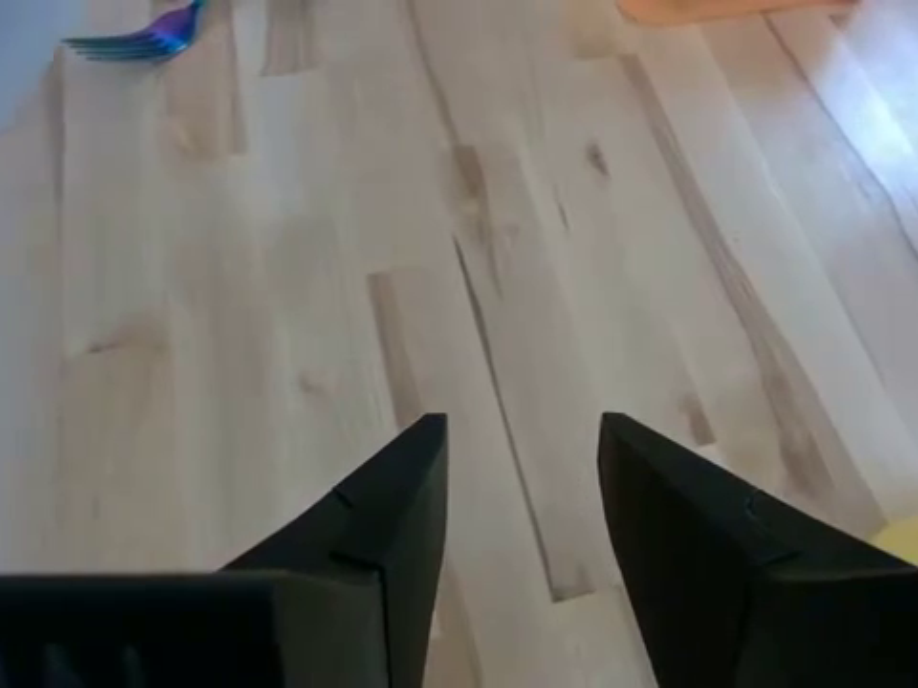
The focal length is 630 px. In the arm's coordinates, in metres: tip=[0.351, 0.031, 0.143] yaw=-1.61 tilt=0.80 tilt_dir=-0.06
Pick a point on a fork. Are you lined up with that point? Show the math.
Fork: pixel (161, 41)
Going straight down, the gripper lands at: (501, 552)
Offset right in the image ≈ -0.179 m
Offset up in the image ≈ 0.255 m
Image right, in the arm's axes = (cos(yaw), sin(yaw)) = (cos(-1.61), sin(-1.61)) = (-0.039, -0.999)
Image up, in the arm's axes = (-sin(yaw), cos(yaw)) = (0.999, -0.039)
Move = offset right · image right + offset up · image up = -0.179 · (-0.039, -0.999) + 0.255 · (0.999, -0.039) = (0.262, 0.169) m
New position = tip + move = (0.351, 0.031) + (0.262, 0.169) = (0.613, 0.200) m
Distance to move = √(0.262² + 0.169²) = 0.312 m
Lined up (within 0.02 m)? 0.312 ≥ 0.02, so no
